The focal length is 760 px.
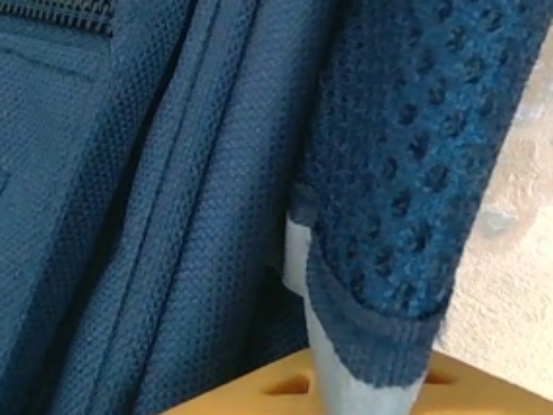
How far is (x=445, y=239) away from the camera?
0.195 ft

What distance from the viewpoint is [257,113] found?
0.274 feet

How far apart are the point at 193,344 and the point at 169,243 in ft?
0.04

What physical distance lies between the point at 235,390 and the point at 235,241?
0.01 m

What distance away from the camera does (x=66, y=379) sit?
91 mm

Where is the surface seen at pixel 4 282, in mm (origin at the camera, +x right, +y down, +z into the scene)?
(-31, 8, 93)

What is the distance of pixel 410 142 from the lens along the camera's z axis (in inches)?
2.33

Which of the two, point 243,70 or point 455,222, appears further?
point 243,70

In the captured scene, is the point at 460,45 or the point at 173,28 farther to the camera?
the point at 173,28

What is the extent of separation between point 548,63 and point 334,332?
4.58 inches

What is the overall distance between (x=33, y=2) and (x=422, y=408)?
0.07 m

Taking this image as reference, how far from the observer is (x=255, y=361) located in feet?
0.32

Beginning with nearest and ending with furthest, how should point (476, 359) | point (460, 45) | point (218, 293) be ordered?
1. point (460, 45)
2. point (218, 293)
3. point (476, 359)

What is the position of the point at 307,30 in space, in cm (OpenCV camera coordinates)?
(0.3, -2.0, 8.3)

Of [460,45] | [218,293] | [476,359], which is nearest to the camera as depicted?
[460,45]

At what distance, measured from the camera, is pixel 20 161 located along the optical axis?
0.10m

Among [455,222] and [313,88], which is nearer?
[455,222]

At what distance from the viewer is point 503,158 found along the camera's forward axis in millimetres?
158

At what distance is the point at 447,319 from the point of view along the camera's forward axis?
0.525ft

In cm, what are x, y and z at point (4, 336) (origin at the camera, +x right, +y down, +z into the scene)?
(-3.0, 1.4, 9.0)

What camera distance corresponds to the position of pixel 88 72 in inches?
3.78

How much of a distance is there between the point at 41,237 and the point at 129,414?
0.02 meters
